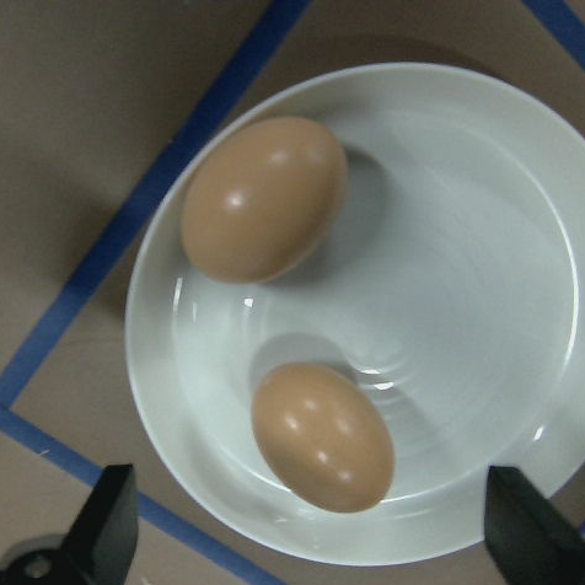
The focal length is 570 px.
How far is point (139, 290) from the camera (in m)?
0.20
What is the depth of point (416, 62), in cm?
19.2
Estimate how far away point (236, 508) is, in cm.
22.6
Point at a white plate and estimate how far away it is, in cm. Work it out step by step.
Pixel: (492, 245)
Edge pixels: (382, 64), (382, 564)
Size in pixels = 564 - 64 = 500 px
True size ≈ 19.0 cm
Depth = focal length * true size / size in pixels = 570 * 19.0 / 500 = 21.7 cm
